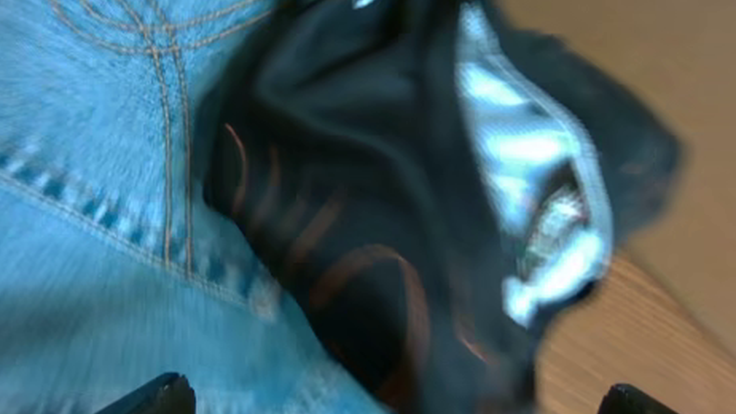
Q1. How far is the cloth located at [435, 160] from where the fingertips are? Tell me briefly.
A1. Estimated at 10.6 centimeters.

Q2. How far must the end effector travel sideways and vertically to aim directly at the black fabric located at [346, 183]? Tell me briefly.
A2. Correction is 1.7 centimeters to the left and 0.6 centimeters up.

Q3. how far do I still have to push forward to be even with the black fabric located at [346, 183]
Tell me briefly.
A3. Looks like 9.2 centimeters.

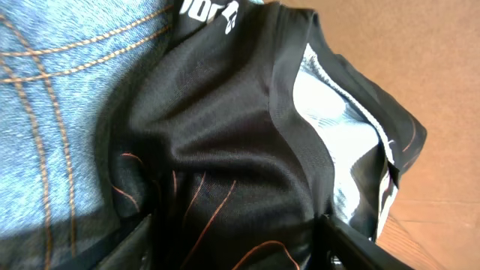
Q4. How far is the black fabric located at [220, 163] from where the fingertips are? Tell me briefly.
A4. Estimated at 2.9 centimeters.

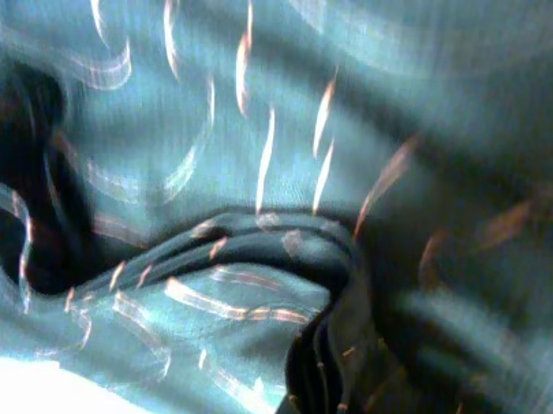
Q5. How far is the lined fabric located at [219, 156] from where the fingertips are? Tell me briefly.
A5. Estimated at 6.6 centimeters.

